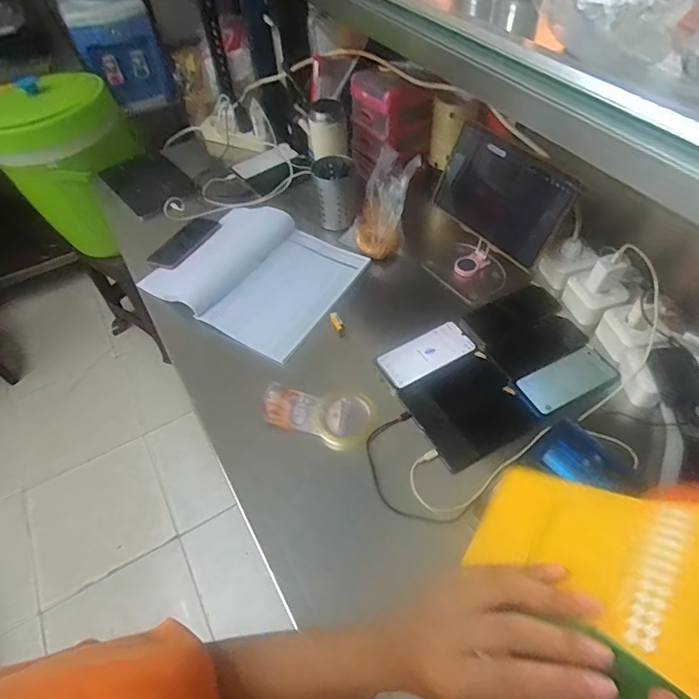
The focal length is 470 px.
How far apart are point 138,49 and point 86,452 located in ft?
4.867

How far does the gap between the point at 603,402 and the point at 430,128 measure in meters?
0.677

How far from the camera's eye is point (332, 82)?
1.026 metres

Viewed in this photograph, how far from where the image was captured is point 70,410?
5.192ft

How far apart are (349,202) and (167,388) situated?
959 mm

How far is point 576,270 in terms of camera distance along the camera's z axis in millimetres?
850

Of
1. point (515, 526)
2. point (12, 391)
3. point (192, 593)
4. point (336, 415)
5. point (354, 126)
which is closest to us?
point (515, 526)

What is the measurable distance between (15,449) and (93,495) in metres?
0.321

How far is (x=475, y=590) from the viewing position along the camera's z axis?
0.278 metres

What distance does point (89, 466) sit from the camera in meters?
1.456

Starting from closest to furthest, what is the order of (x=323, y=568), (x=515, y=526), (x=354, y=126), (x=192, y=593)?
(x=515, y=526), (x=323, y=568), (x=354, y=126), (x=192, y=593)

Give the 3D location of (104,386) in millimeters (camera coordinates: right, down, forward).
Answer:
(-862, 131, 1660)

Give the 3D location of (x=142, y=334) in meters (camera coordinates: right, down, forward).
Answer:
(-0.789, -0.059, 1.796)

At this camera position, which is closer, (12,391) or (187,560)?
(187,560)

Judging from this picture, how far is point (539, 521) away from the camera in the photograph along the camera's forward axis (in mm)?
312

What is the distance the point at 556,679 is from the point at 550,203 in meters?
0.867

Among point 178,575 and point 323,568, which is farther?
point 178,575

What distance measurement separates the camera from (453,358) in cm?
79.6

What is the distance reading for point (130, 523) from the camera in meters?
1.377

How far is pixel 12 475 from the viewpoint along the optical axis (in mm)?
1451

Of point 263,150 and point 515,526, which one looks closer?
point 515,526

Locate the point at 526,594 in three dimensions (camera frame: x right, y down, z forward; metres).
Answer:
(0.101, 0.139, 0.268)

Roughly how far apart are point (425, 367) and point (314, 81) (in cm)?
68.6
